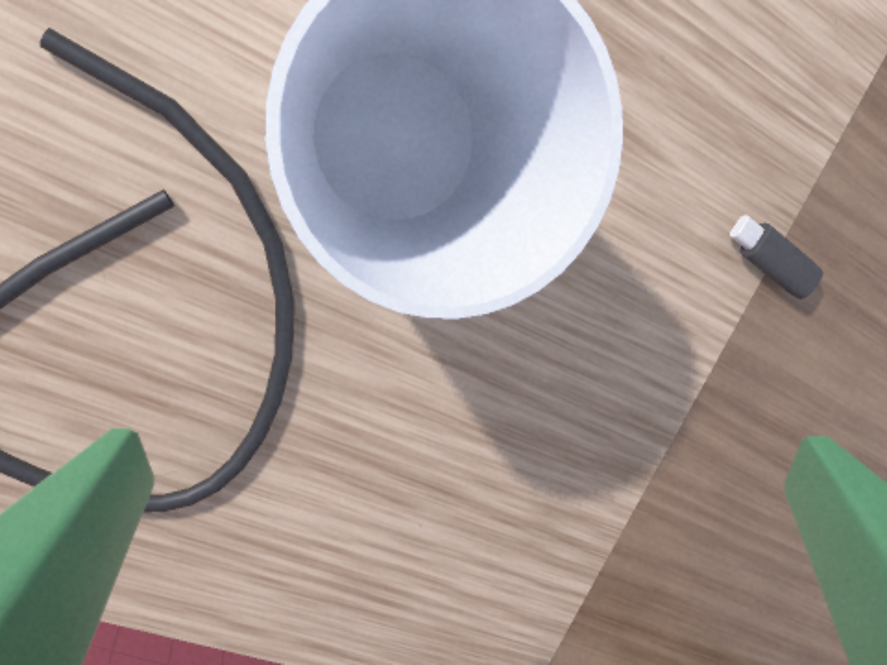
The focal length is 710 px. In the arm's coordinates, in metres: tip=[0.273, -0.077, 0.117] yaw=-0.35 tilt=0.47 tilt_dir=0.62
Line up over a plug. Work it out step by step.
Plug: at (777, 257)
Where the gripper would land: (353, 281)
Gap right in the image ≈ 0.173 m
Gap up in the image ≈ 0.006 m
Image right, in the arm's axes = (cos(yaw), sin(yaw)) = (cos(-0.35), sin(-0.35)) = (0.939, -0.343)
Image up, in the arm's axes = (-sin(yaw), cos(yaw)) = (0.343, 0.939)
Move = gap right × image right + gap up × image up = 0.173 × (0.939, -0.343) + 0.006 × (0.343, 0.939) = (0.165, -0.054) m
Goal = tip + move = (0.273, -0.077) + (0.165, -0.054) = (0.438, -0.131) m
Distance to move = √(0.165² + (-0.054)²) = 0.174 m
Lined up before the move (within 0.02 m)? 0.174 ≥ 0.02, so no
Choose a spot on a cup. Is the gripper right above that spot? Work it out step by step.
Cup: at (444, 146)
Where the gripper would land: (353, 281)
Gap right in the image ≈ 0.032 m
Gap up in the image ≈ 0.048 m
Image right, in the arm's axes = (cos(yaw), sin(yaw)) = (cos(-0.35), sin(-0.35)) = (0.939, -0.343)
Image up, in the arm's axes = (-sin(yaw), cos(yaw)) = (0.343, 0.939)
Move = gap right × image right + gap up × image up = 0.032 × (0.939, -0.343) + 0.048 × (0.343, 0.939) = (0.047, 0.034) m
Goal = tip + move = (0.273, -0.077) + (0.047, 0.034) = (0.320, -0.043) m
Distance to move = √(0.047² + 0.034²) = 0.058 m
Lined up (within 0.02 m)? 0.058 ≥ 0.02, so no
